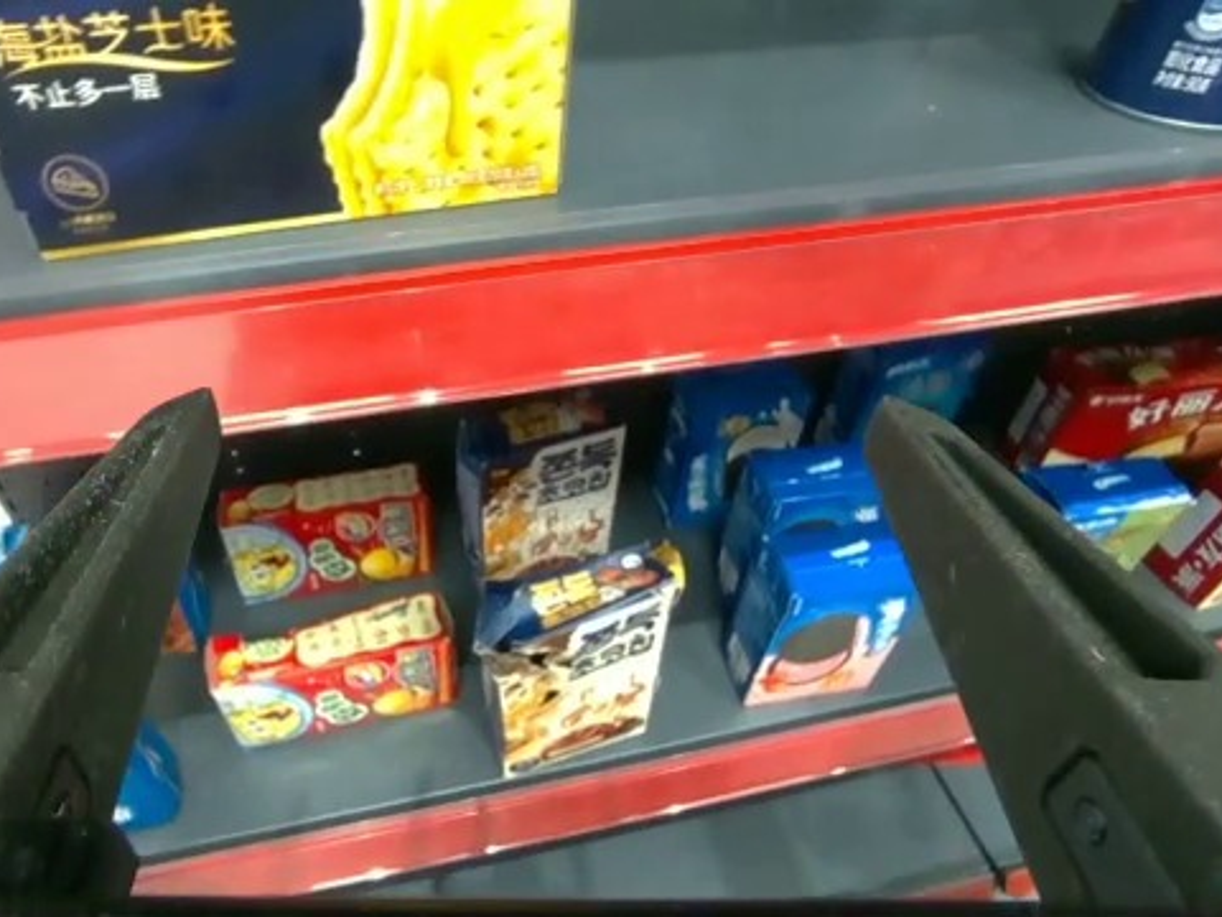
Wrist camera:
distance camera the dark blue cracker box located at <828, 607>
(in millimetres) From where the picture was taken, the dark blue cracker box located at <828, 607> is about 510mm away.
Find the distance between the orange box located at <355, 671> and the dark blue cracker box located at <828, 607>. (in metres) In the real scene, the orange box located at <355, 671> and the dark blue cracker box located at <828, 607> are separated by 0.290m, point to point.
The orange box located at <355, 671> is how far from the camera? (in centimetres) The z-distance from the camera to the orange box located at <355, 671> is 52.6cm.
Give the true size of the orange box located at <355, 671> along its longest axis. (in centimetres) At full length, the orange box located at <355, 671> measures close to 14.6cm.
